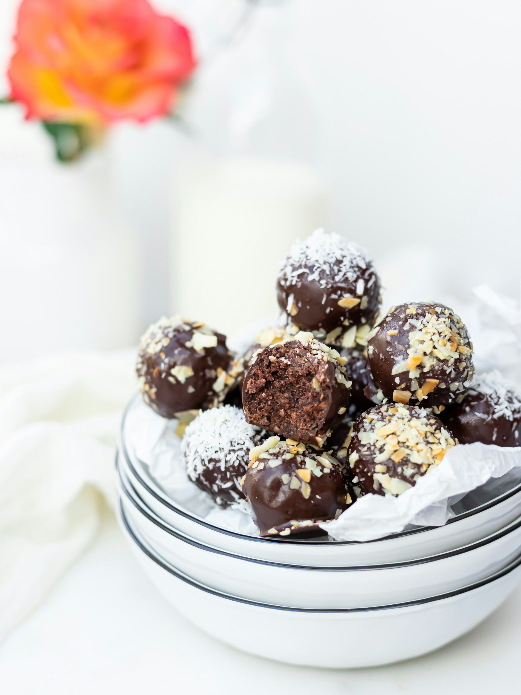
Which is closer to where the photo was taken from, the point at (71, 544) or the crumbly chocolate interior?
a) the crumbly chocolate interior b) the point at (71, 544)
a)
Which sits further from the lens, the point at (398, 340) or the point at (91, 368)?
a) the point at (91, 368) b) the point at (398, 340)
a)
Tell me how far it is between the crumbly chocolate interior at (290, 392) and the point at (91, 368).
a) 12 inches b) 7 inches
b)
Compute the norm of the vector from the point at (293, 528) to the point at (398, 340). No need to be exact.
3 inches.
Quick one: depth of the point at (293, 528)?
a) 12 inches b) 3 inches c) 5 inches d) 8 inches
a)
